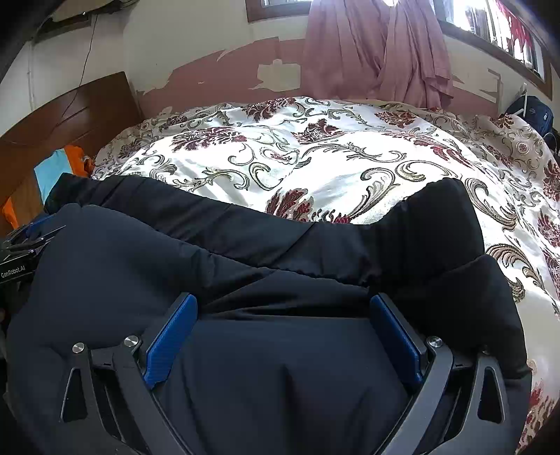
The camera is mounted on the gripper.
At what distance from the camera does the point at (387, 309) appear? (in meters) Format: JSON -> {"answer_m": 0.090}
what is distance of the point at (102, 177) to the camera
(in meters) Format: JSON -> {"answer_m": 0.601}
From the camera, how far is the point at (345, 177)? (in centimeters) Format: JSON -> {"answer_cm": 22.6}
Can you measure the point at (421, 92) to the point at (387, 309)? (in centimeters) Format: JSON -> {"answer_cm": 94.6}
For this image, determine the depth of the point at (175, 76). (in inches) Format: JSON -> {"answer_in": 33.4}
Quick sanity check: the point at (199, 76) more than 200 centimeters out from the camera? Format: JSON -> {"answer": false}
